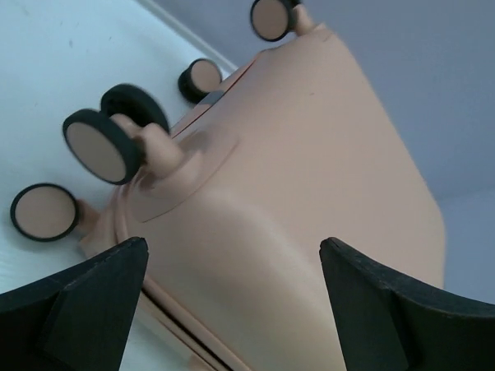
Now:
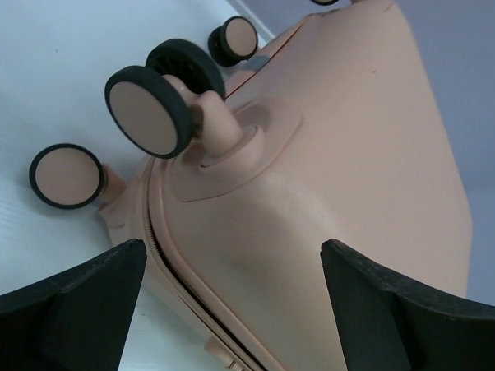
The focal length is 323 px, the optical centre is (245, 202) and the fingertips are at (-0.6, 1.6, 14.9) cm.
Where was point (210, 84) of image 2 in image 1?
[152, 117]
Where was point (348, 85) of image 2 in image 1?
[287, 107]
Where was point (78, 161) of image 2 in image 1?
[54, 198]
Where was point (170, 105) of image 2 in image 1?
[114, 138]
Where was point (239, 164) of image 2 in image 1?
[180, 182]
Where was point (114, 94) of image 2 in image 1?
[70, 133]
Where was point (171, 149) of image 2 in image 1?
[122, 176]
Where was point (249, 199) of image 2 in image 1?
[192, 212]
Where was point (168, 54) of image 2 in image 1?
[116, 97]
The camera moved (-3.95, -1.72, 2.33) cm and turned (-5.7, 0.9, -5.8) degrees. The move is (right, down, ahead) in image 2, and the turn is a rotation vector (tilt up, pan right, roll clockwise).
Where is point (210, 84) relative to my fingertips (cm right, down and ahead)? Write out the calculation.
Same point in image 1: (152, 117)
Lens distortion: small
Without the rotation = (152, 117) rotated by (5.7, -0.9, 5.8) degrees = (154, 71)
Disparity in x = 154 - 210 = -56 px
Pixels from centre = 154 - 245 = -91 px
Depth = (focal length × move right - pixels from centre × move ahead) / disparity = (323 × (-3.95) - (-91) × 2.33) / (-56) = (-1275.85 - (-212.03)) / (-56) = -1063.82 / (-56) = 19.0 cm
Right of the camera = (x - centre x) × depth / focal length = (210 - 245) × 19.0 / 323 = -2.1 cm
Down from the camera = (y - centre y) × depth / focal length = (84 - 202) × 19.0 / 323 = -6.9 cm
Offset = (right, down, depth) - fingertips = (-2.1, -6.9, 19.0) - (-0.6, 1.6, 14.9) = (-1.5, -8.5, 4.1) cm
Is that point where the fingertips would close? no
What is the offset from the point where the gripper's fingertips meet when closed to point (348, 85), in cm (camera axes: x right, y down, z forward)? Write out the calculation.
Same point in image 1: (287, 107)
Lens distortion: small
Without the rotation = (287, 107) rotated by (5.7, -0.9, 5.8) degrees = (295, 76)
Disparity in x = 295 - 348 = -53 px
Pixels from centre = 295 - 245 = 50 px
Depth = (focal length × move right - pixels from centre × move ahead) / disparity = (323 × (-3.95) - 50 × 2.33) / (-53) = (-1275.85 - 116.5) / (-53) = -1392.35 / (-53) = 26.3 cm
Right of the camera = (x - centre x) × depth / focal length = (348 - 245) × 26.3 / 323 = 8.4 cm
Down from the camera = (y - centre y) × depth / focal length = (85 - 202) × 26.3 / 323 = -9.5 cm
Offset = (right, down, depth) - fingertips = (8.4, -9.5, 26.3) - (-0.6, 1.6, 14.9) = (9.0, -11.1, 11.4) cm
Is that point where the fingertips would close? no
